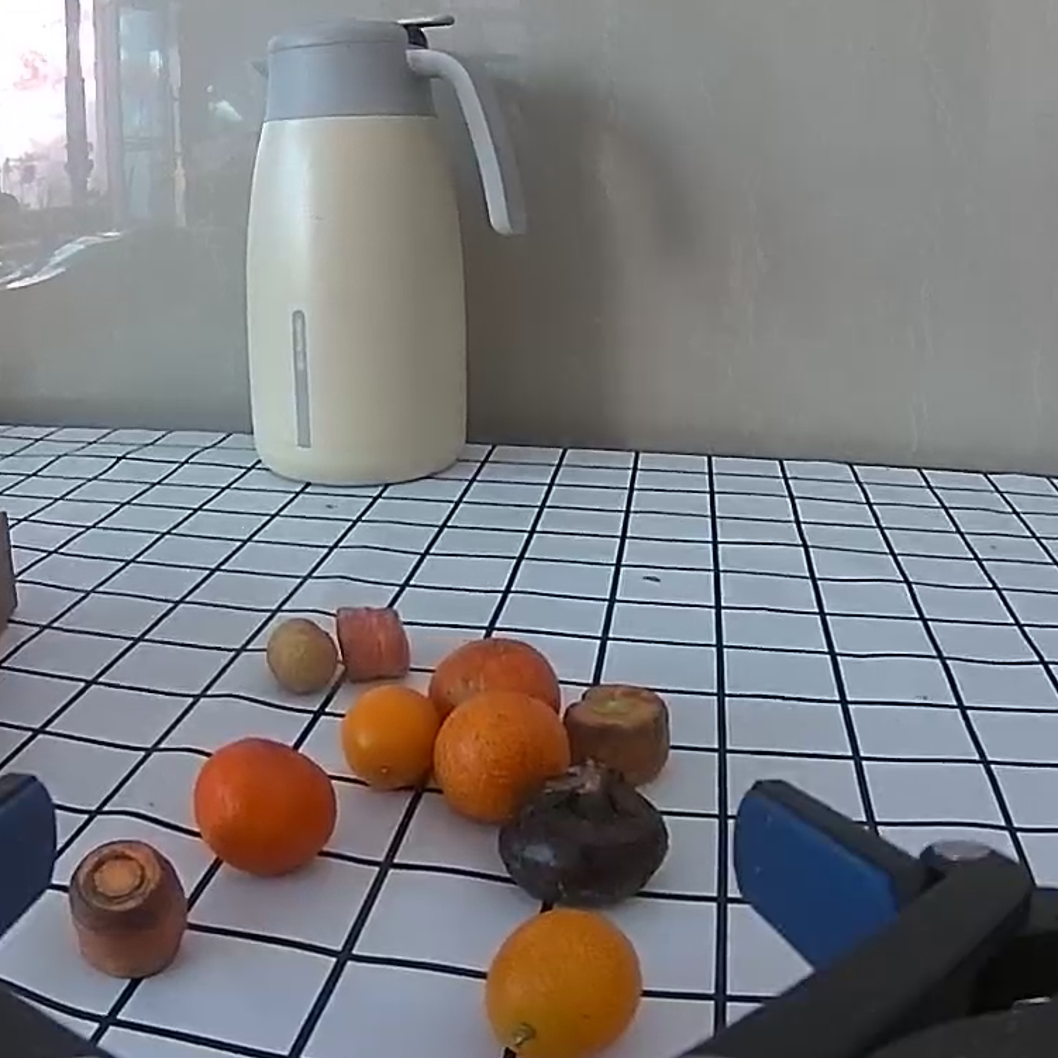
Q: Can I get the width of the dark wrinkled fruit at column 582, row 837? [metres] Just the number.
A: 0.041
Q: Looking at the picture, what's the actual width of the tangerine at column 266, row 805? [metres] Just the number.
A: 0.041
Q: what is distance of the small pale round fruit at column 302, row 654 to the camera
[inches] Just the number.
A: 15.2
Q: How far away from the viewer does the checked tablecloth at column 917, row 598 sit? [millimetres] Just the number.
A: 453
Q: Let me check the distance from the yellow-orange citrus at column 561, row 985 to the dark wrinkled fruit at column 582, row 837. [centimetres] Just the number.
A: 6.2
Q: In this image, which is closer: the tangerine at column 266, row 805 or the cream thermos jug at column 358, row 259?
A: tangerine
